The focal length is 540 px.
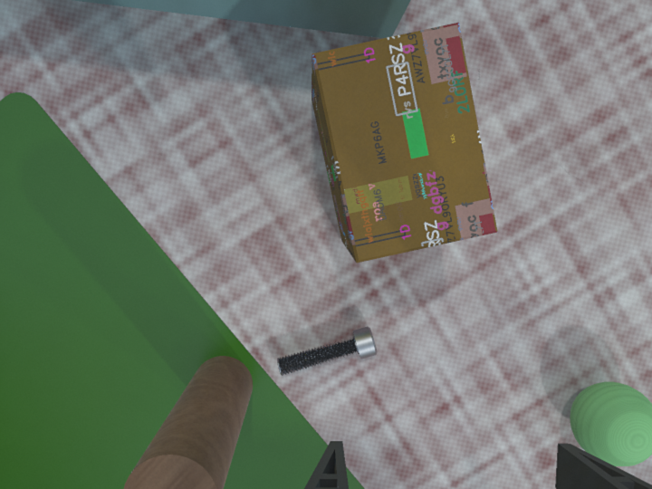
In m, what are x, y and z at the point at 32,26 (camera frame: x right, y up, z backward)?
(-0.118, 0.088, -0.217)

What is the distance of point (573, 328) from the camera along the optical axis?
23.5 centimetres

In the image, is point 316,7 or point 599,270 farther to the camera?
point 599,270

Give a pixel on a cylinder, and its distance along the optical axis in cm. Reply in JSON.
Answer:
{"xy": [198, 431], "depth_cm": 15.9}

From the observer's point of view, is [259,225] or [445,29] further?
[259,225]

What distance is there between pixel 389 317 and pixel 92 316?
0.126 meters

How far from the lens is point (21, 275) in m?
0.225

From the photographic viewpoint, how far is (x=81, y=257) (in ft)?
0.739

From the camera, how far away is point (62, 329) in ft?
0.747

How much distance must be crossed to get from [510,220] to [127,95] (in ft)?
0.552

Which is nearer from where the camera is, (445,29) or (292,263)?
(445,29)

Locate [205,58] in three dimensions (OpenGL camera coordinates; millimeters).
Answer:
(-49, 76, -220)

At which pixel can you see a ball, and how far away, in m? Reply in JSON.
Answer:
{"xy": [613, 423], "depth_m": 0.208}

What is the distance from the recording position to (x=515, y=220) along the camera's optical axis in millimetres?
230

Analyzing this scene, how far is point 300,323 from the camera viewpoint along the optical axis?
0.231 metres

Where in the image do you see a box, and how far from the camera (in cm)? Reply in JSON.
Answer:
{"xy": [402, 143], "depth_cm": 15.2}

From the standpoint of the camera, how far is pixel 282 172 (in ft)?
0.738

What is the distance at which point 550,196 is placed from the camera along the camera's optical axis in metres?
0.229

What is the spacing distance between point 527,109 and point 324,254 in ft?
0.344

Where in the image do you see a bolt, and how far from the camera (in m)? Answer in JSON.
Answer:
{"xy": [332, 351], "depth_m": 0.224}

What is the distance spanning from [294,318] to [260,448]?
6.0 cm
